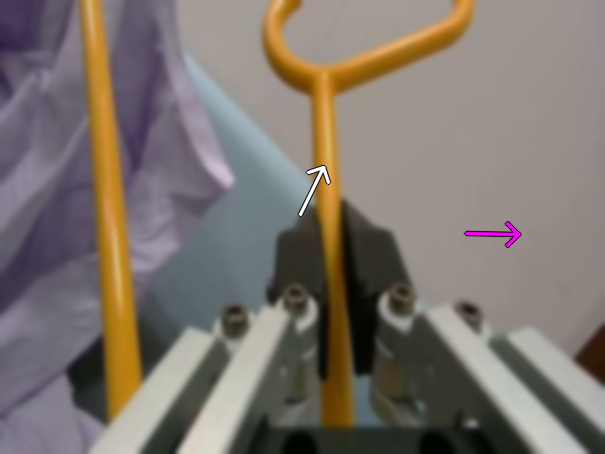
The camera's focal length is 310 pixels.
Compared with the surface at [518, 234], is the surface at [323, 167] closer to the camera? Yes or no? Yes.
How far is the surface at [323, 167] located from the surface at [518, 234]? 25.6in.
